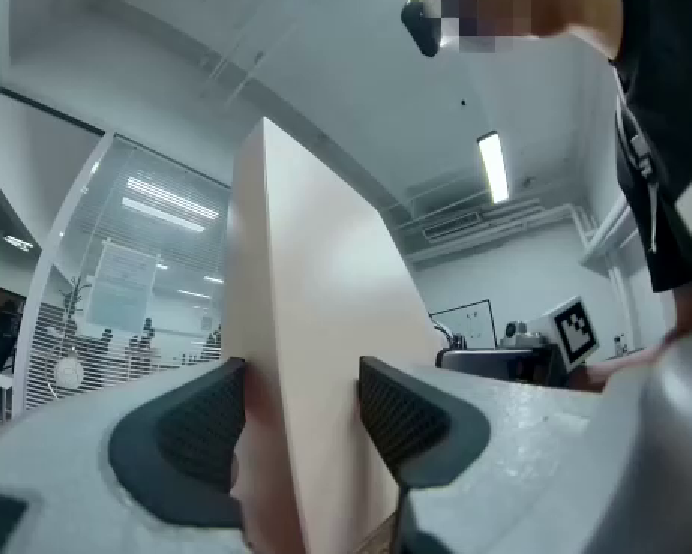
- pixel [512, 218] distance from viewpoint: 3.08 m
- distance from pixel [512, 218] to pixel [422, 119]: 2.14 m
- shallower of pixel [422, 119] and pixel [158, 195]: Pixel [158, 195]
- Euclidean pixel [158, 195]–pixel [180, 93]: 0.95 m
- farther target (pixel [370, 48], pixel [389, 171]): Pixel [389, 171]
